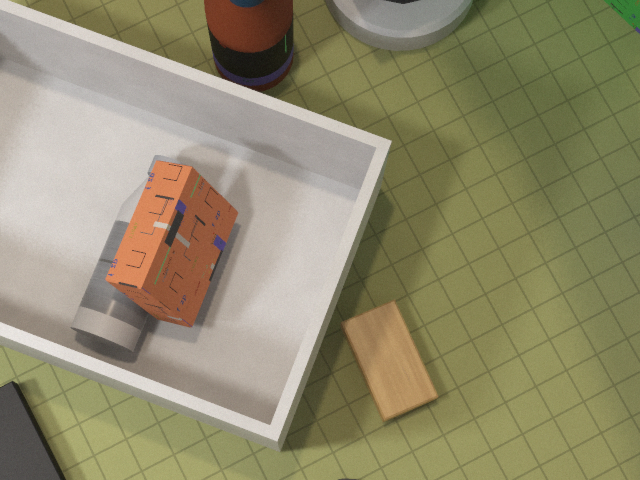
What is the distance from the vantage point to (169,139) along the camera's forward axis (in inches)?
38.20

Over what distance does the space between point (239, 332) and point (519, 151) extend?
239mm

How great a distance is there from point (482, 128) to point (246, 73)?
0.18 metres

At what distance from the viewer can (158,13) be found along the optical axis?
99.3 cm

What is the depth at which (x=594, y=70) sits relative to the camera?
0.99 m

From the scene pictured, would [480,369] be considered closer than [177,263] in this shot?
No

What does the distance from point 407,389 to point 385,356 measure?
0.03 m

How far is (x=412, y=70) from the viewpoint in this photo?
987 mm

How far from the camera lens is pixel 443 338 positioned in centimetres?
94.7

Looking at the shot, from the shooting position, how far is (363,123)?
0.98 meters

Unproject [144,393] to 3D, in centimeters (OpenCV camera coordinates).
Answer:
(-11.0, 9.6, 84.8)

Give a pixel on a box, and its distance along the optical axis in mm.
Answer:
(173, 244), 873 mm

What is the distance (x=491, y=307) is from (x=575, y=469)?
0.12 metres

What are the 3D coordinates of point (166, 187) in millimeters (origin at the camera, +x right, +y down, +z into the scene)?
(-99, -34, 877)

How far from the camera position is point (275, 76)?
0.96 m

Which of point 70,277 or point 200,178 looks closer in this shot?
point 200,178

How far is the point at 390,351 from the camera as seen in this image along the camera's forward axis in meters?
0.92
